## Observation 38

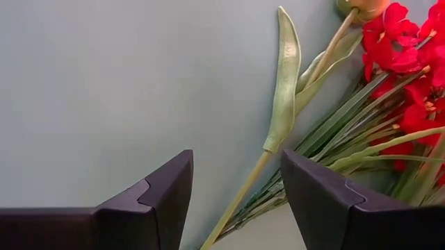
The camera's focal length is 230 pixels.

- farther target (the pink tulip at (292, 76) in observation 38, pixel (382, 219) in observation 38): the pink tulip at (292, 76) in observation 38
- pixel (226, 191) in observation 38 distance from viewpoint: 15.8 centimeters
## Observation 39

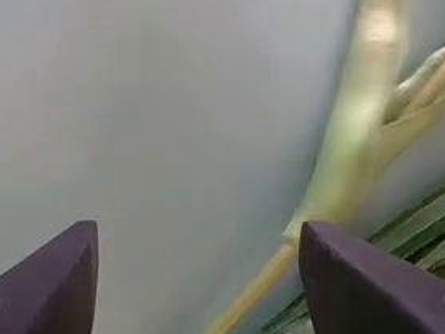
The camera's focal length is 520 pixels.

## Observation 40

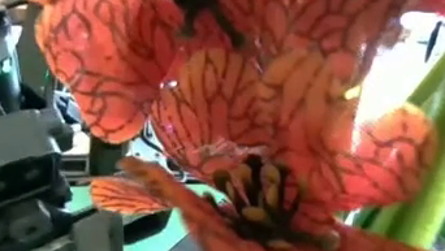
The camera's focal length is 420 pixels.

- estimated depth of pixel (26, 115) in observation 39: 14.6 centimeters
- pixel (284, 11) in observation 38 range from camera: 16.2 centimeters
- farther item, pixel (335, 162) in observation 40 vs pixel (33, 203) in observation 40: pixel (33, 203) in observation 40
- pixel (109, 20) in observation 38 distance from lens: 15.2 centimeters
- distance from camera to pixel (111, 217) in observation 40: 26.5 centimeters
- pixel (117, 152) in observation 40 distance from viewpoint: 59.3 centimeters
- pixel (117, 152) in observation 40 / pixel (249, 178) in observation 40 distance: 53.9 centimeters
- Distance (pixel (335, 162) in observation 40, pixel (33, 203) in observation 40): 22.4 centimeters
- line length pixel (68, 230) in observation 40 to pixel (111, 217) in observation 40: 2.6 centimeters
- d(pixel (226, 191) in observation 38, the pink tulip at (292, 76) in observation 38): 9.1 centimeters
